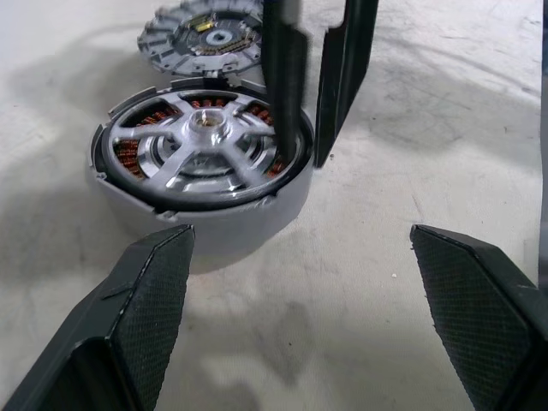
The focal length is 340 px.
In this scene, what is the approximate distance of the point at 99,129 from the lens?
0.506 ft

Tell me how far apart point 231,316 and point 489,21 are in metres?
0.34

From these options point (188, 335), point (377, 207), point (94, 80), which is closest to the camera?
point (188, 335)

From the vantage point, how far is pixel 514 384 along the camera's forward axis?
61 mm

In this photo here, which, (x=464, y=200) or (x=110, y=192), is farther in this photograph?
(x=464, y=200)

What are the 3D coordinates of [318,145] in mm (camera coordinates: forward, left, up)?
(135, -17, 25)

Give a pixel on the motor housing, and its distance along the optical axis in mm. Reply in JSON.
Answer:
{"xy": [230, 228], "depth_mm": 132}

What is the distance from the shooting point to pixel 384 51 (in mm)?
250

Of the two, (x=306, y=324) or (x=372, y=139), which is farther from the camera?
(x=372, y=139)

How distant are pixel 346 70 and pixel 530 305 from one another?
91 millimetres

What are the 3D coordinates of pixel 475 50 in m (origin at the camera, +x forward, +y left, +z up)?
(0.268, -0.160, 0.126)

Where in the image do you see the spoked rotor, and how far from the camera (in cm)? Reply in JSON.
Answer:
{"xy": [205, 153], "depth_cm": 14.4}

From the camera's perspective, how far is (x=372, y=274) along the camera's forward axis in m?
0.14

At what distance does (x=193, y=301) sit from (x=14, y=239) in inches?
3.24

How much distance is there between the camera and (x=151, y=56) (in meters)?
0.20

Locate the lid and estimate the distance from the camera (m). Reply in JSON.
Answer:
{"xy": [205, 38], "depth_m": 0.206}

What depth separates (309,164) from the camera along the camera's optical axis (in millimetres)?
144

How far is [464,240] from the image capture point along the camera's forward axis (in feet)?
0.27

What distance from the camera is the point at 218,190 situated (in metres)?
0.13

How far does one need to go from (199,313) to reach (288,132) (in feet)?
0.26
